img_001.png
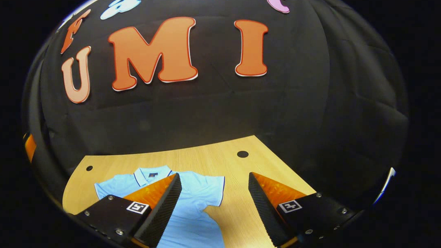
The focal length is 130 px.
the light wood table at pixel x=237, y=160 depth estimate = 522 mm
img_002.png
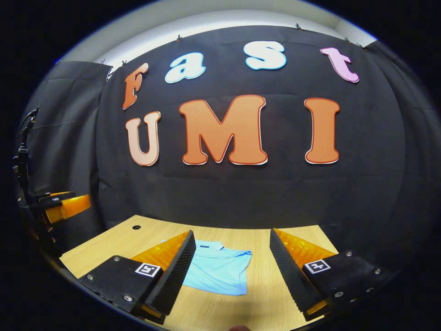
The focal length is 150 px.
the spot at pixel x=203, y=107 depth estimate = 559 mm
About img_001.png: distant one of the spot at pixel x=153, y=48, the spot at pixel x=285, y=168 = the spot at pixel x=285, y=168
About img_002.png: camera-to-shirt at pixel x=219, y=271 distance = 344 mm
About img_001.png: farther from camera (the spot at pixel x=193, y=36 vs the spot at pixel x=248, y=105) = the spot at pixel x=248, y=105
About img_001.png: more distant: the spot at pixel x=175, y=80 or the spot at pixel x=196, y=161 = the spot at pixel x=196, y=161
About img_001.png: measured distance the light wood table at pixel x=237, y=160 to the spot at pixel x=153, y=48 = 595 mm
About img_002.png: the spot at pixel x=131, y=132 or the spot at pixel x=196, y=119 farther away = the spot at pixel x=131, y=132
